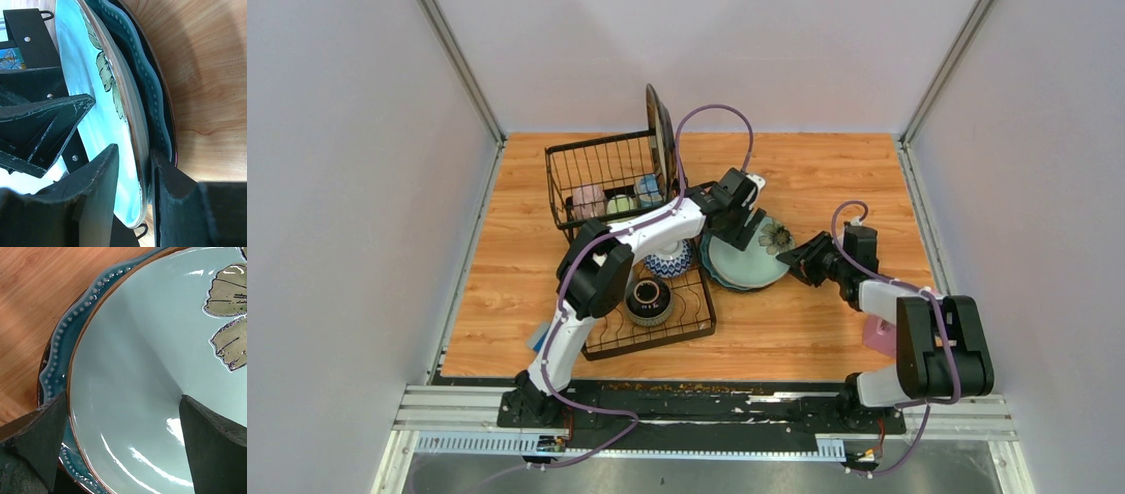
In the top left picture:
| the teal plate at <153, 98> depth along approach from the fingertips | 2 cm |
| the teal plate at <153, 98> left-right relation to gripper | right |
